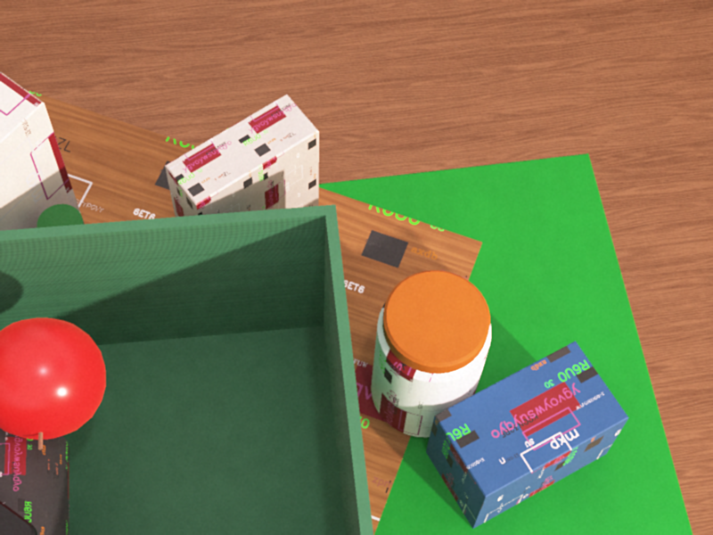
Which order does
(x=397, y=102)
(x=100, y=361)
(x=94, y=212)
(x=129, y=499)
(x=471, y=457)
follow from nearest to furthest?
(x=100, y=361)
(x=471, y=457)
(x=129, y=499)
(x=94, y=212)
(x=397, y=102)

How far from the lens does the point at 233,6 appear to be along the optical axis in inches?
88.57

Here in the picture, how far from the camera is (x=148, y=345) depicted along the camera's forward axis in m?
0.93

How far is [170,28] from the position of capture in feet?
7.30

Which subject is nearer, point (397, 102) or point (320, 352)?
point (320, 352)

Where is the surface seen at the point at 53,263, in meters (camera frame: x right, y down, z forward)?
(-0.195, -0.003, 0.812)

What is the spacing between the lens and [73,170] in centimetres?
100.1

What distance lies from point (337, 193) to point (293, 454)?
0.722 ft

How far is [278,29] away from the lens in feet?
7.31

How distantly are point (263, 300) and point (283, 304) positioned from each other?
0.02 meters

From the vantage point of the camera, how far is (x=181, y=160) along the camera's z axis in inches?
31.74

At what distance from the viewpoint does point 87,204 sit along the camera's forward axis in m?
0.99

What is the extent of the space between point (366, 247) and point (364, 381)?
0.11 m

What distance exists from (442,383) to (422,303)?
5.3 cm

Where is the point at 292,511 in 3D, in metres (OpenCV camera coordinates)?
(-0.044, 0.169, 0.877)

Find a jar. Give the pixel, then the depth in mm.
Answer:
(429,349), 798 mm

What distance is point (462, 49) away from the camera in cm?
222.1

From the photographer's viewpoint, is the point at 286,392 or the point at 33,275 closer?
the point at 33,275
